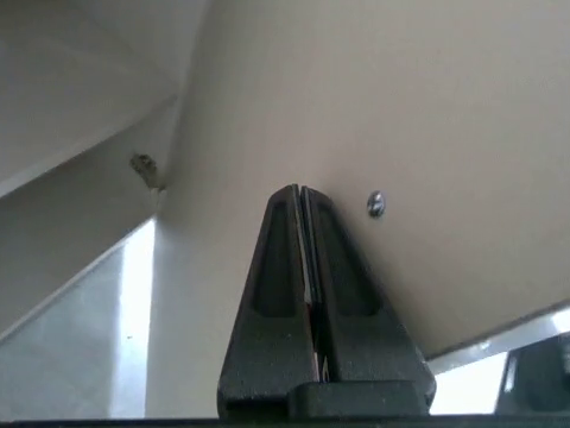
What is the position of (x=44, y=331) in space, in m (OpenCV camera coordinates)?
(-0.400, 0.194, 0.627)

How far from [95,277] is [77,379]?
180 mm

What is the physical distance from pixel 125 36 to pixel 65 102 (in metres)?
0.115

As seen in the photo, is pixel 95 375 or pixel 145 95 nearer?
pixel 145 95

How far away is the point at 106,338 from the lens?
66.7 cm

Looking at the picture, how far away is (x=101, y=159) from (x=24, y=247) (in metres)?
0.172

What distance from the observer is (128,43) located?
1.526 feet

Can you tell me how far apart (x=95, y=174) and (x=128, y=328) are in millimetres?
282

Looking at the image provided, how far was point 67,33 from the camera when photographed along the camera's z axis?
1.471 ft

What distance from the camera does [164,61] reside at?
0.456m

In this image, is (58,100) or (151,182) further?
(151,182)

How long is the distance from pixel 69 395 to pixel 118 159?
0.382 meters

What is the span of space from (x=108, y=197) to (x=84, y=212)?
4.5cm

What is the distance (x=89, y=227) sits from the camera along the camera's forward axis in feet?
1.971

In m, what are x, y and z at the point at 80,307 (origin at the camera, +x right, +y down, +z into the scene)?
(-0.363, 0.165, 0.673)

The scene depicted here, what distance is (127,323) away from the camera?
697mm

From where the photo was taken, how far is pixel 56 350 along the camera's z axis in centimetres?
62.0

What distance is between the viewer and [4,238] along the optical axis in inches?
21.50

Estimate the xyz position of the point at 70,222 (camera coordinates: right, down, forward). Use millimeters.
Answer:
(-334, 14, 593)

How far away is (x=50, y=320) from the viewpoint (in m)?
0.642
